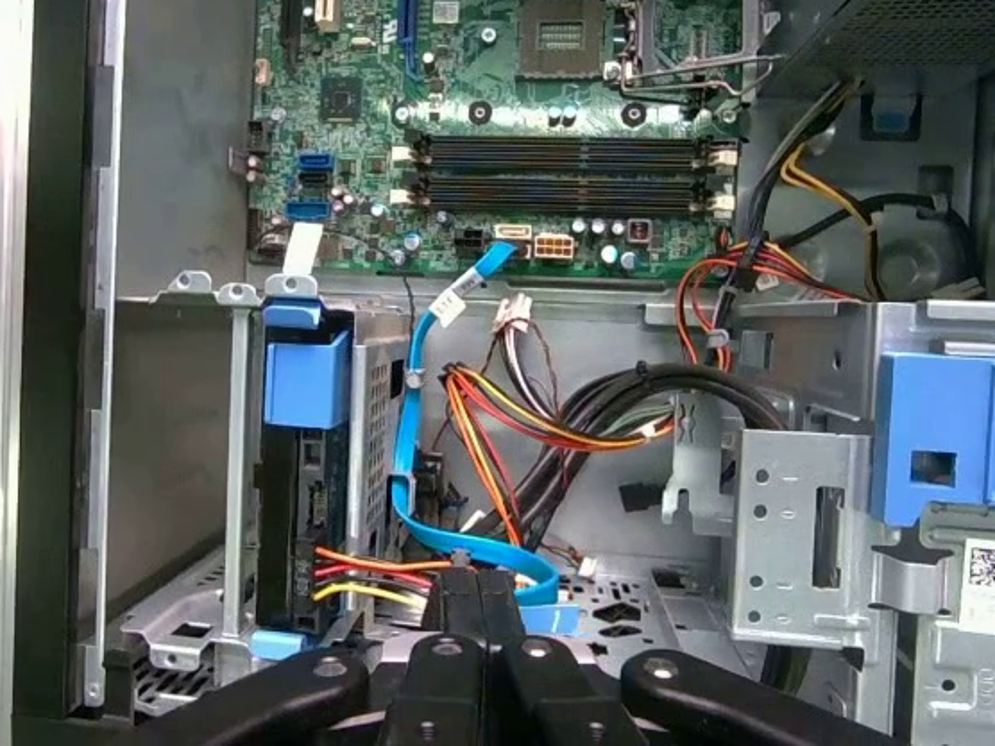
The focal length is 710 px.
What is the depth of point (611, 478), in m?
0.362
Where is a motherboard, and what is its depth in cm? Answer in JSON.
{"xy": [496, 65], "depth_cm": 35.2}
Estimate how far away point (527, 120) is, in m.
0.350
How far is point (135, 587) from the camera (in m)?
0.269
